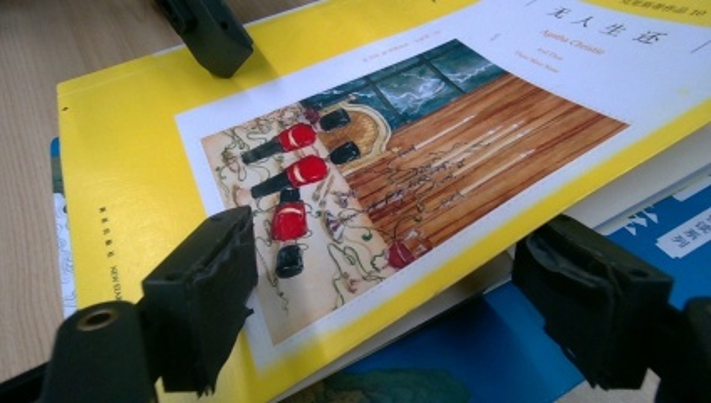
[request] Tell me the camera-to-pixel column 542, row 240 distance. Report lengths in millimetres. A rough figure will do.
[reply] 89
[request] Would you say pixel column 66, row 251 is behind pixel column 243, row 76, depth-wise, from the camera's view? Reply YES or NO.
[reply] NO
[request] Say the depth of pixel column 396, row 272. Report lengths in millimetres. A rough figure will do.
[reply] 126
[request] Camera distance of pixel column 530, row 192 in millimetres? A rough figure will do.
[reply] 120
